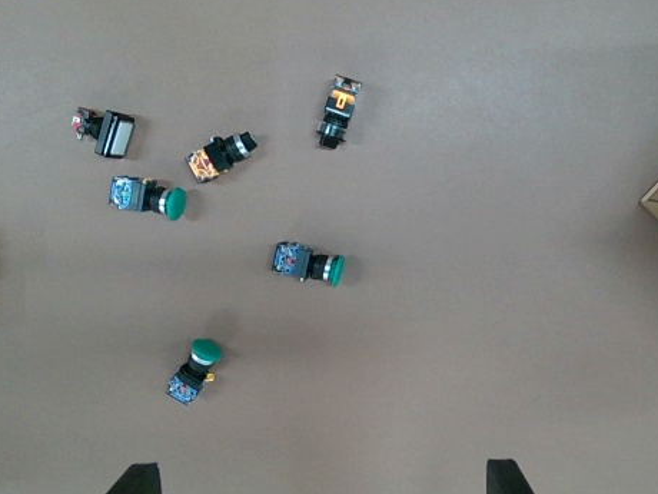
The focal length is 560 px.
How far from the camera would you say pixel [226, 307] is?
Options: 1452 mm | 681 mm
681 mm
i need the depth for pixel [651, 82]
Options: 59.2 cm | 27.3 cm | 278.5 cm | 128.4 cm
59.2 cm
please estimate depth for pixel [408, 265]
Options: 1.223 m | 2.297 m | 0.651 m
0.651 m
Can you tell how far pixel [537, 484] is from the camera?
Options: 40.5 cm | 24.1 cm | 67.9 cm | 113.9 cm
67.9 cm
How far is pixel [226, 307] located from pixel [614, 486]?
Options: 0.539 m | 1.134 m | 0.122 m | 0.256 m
0.539 m
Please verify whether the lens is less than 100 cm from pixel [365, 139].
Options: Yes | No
Yes
